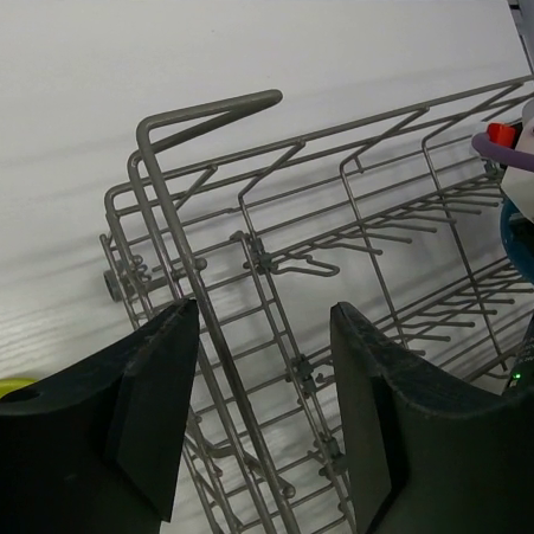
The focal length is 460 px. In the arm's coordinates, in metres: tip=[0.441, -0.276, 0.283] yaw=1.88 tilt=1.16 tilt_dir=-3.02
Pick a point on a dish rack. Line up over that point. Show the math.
Dish rack: at (360, 203)
Spot straight below the gripper: (154, 343)
Offset right in the picture ≈ 0.200 m
Offset up in the picture ≈ 0.146 m
Picture right, in the arm's axes = (cos(yaw), sin(yaw)) = (cos(1.88), sin(1.88)) = (-0.304, 0.953)
Picture up, in the arm's axes = (-sin(yaw), cos(yaw)) = (-0.953, -0.304)
Move = offset right * picture right + offset up * picture up = 0.200 * (-0.304, 0.953) + 0.146 * (-0.953, -0.304) = (-0.200, 0.146) m
New position = tip + move = (0.441, -0.276) + (-0.200, 0.146) = (0.241, -0.130) m
Distance to move = sqrt((-0.200)^2 + 0.146^2) = 0.248 m
Already lined up (within 0.02 m)? 0.248 >= 0.02, so no
